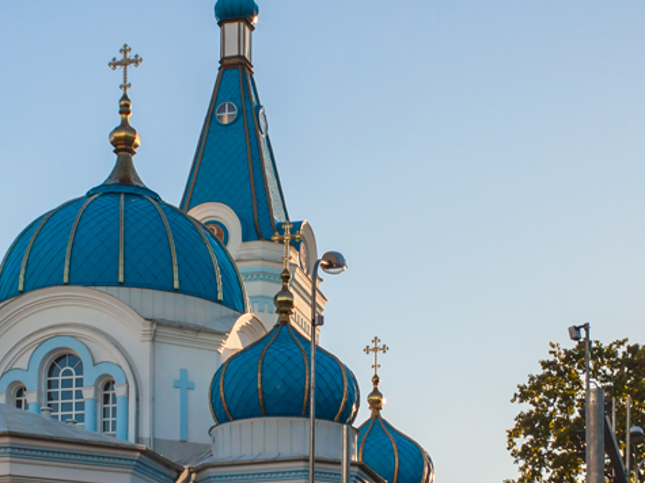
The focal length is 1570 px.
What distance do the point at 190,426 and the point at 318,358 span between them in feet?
15.3

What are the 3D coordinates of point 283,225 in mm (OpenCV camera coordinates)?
(-1284, -496, 51050)

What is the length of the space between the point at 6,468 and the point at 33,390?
729 centimetres

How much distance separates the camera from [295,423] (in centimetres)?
3852

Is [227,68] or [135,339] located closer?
[135,339]

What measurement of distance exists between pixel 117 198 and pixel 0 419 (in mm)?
9584

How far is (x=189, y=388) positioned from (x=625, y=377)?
1137 centimetres

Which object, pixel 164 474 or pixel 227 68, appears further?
pixel 227 68

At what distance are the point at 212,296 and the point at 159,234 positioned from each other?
2.24 meters

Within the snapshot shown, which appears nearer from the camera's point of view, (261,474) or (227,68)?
(261,474)

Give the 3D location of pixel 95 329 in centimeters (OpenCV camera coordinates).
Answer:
(-594, 229, 4082)

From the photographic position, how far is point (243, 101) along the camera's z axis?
2160 inches

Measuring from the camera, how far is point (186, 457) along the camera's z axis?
40500 millimetres

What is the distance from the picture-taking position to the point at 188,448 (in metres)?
40.8

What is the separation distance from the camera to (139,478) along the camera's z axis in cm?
3627

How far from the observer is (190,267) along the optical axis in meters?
43.0

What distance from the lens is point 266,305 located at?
51673 mm

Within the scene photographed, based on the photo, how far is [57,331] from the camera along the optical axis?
41083 mm

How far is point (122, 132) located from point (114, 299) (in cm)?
644

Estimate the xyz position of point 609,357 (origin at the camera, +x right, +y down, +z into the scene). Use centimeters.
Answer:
(740, 300, 4044)

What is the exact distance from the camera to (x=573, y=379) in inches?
1598
